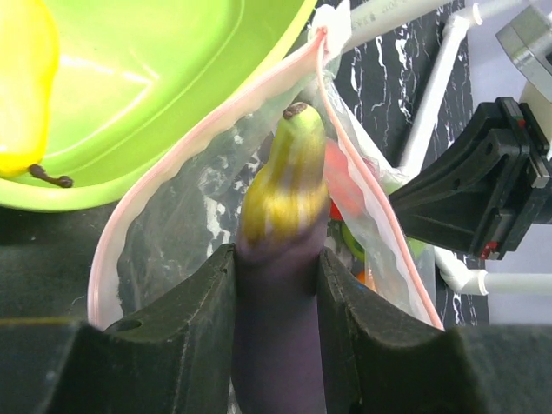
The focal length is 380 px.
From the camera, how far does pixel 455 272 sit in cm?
48.5

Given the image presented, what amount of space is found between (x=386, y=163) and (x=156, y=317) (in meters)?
0.346

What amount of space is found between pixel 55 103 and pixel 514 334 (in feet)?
0.786

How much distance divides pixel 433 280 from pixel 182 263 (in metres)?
0.347

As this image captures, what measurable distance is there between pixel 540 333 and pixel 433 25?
25.69 inches

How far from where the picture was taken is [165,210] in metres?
0.253

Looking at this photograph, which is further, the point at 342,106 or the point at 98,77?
the point at 342,106

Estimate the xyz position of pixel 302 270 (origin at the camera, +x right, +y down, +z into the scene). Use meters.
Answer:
(0.009, 0.021, 0.125)

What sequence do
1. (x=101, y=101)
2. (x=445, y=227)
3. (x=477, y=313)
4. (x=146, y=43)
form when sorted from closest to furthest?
1. (x=101, y=101)
2. (x=146, y=43)
3. (x=445, y=227)
4. (x=477, y=313)

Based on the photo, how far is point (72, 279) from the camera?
8.32 inches

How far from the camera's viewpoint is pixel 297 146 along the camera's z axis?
104 mm

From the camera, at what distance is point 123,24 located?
24.2 centimetres

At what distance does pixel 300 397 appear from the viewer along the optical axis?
139 millimetres

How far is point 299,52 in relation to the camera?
14.6 cm

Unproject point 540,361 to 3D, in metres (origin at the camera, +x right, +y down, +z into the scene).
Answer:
(0.022, 0.013, 0.031)

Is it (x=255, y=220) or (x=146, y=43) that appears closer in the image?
(x=255, y=220)

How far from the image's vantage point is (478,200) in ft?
0.837

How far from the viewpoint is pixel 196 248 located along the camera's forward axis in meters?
0.266

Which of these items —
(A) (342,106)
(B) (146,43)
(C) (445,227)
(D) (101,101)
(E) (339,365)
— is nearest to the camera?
(E) (339,365)

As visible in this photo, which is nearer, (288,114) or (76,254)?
(288,114)

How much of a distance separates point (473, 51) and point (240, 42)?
0.601 metres

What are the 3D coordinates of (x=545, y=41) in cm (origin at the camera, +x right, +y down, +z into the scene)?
(13.6, -8.4, 18.6)

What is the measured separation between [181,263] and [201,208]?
0.042m
